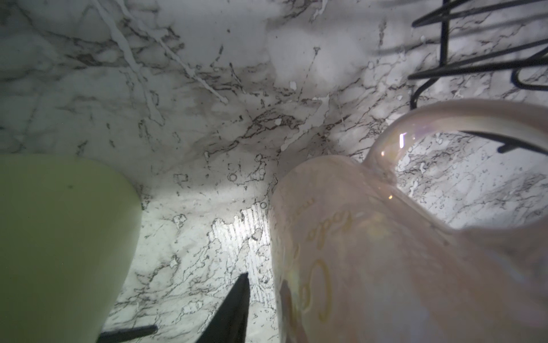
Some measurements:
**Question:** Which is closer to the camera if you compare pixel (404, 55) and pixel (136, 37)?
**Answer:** Pixel (136, 37).

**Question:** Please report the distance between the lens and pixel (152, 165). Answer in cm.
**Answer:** 11.9 cm.

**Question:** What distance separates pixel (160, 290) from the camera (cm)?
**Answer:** 14.5 cm.

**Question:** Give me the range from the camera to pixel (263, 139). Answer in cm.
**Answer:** 13.2 cm.

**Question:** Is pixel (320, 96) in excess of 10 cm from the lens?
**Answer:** Yes.

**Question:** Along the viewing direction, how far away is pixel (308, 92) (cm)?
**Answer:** 13.1 cm.

